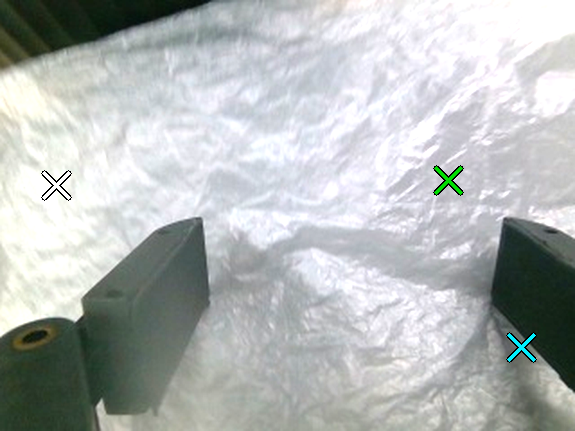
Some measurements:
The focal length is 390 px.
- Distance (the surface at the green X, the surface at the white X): 144 mm
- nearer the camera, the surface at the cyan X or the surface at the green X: the surface at the cyan X
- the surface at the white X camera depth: 151 mm
